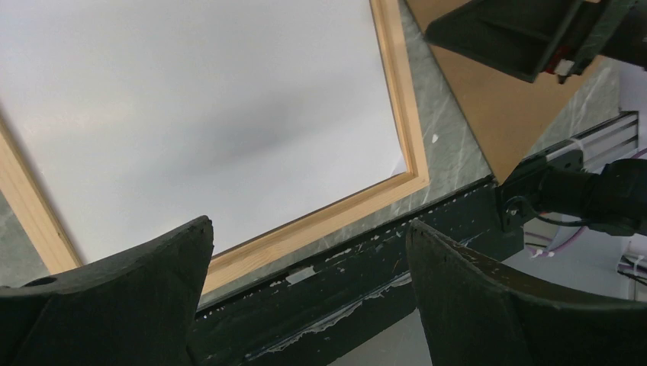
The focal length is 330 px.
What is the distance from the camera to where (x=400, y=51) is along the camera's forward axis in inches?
12.73

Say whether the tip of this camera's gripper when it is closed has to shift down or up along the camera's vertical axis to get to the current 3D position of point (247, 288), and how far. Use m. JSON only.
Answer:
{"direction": "down", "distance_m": 0.079}

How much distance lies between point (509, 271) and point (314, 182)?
0.240 metres

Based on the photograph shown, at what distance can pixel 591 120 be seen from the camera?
0.533m

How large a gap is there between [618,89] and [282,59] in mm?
605

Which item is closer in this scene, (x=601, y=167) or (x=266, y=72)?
(x=266, y=72)

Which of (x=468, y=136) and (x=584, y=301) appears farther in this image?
(x=468, y=136)

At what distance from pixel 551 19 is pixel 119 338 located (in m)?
0.249

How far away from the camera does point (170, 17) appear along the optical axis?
24.6cm

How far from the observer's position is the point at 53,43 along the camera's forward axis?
218 millimetres

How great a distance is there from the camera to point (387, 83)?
13.45 inches

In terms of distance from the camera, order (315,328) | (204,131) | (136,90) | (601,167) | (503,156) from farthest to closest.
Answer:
(601,167), (503,156), (315,328), (204,131), (136,90)

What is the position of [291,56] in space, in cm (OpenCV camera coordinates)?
(-2.7, -11.4, 29.2)

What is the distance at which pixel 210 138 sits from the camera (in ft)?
0.891

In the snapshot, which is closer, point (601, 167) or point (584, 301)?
point (584, 301)

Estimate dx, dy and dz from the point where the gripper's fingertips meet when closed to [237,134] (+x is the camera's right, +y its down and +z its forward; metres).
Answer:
(-0.066, -0.061, 0.131)

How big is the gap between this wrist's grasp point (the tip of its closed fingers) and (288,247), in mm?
157

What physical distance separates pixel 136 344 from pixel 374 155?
0.288m

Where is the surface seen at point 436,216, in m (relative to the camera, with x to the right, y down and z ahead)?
(0.140, 0.039, 0.403)

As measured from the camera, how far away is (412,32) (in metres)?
0.347

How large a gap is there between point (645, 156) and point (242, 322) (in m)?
0.754

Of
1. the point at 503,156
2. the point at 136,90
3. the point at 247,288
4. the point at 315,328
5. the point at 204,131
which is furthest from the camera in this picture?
the point at 503,156

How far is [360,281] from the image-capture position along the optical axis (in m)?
0.365

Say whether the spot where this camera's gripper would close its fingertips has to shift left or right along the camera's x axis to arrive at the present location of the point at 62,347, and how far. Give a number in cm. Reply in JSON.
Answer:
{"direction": "left", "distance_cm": 4.4}

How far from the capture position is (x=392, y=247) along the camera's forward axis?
379 millimetres

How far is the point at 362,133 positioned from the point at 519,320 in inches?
11.17

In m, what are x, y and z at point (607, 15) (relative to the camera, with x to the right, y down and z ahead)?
(0.158, -0.094, 0.181)
